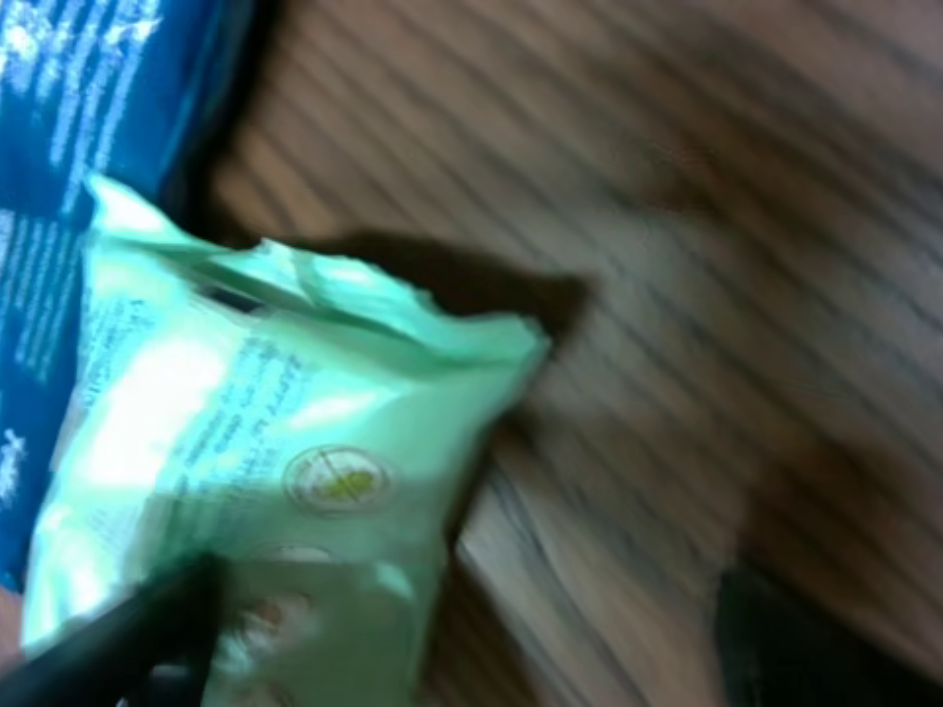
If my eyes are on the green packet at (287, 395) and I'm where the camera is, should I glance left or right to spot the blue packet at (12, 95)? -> left
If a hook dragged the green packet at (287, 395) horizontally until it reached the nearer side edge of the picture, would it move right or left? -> left
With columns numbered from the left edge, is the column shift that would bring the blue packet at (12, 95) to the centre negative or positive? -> positive
